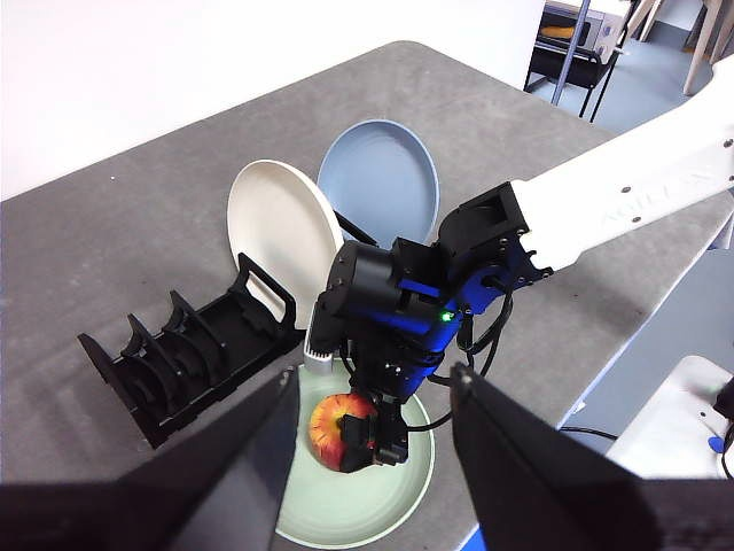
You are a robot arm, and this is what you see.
how far left right up down to get on the white plate at pixel <333, 510>
Use inches. A rough figure will do. Use a full sentence.

Lining the jaws up with the white plate at pixel <333, 510> requires a translation of 2 inches to the left and 12 inches down.

